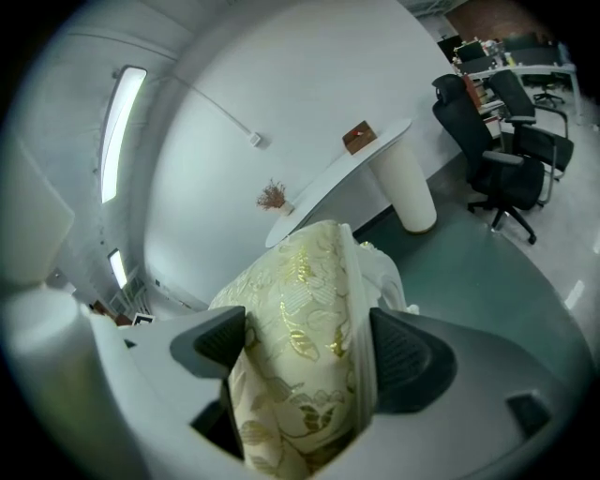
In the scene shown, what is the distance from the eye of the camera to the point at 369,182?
114.6 centimetres

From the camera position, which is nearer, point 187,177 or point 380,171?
point 380,171

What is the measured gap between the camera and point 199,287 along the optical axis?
2.122m

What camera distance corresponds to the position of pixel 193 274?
1.923 metres

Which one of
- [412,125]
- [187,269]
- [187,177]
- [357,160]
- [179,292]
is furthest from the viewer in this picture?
[179,292]

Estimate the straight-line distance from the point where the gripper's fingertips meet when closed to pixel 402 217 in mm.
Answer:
1121

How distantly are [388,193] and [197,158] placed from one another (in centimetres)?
164.3

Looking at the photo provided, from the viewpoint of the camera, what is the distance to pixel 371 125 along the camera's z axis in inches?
34.74

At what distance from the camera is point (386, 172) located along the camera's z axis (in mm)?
725

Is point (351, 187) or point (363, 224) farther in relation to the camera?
point (363, 224)

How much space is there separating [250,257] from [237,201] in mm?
723

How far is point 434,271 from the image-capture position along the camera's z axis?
69.5 centimetres

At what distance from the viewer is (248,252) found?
1628mm

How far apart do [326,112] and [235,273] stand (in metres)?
2.093

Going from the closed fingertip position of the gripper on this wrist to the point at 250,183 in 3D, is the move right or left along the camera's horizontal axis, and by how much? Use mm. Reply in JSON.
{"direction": "left", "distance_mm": 481}

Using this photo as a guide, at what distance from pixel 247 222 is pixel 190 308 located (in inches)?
124.65

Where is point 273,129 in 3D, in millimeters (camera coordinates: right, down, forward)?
(-249, -847, 935)

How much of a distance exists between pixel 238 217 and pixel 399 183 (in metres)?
1.415

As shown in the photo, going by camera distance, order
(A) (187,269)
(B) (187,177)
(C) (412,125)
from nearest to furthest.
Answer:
1. (C) (412,125)
2. (B) (187,177)
3. (A) (187,269)

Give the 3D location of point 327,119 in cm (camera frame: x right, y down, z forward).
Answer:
(17.2, -90.4, 88.6)

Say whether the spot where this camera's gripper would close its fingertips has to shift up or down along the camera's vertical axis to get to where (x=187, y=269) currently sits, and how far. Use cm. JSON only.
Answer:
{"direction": "down", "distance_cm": 45.9}

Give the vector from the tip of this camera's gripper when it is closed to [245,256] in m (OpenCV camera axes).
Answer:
(-0.736, 0.178, 1.558)

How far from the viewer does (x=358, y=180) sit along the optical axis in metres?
1.145

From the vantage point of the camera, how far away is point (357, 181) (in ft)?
3.774

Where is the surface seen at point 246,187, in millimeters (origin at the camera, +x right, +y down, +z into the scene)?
(-541, -458, 1201)

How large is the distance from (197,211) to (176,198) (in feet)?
1.005
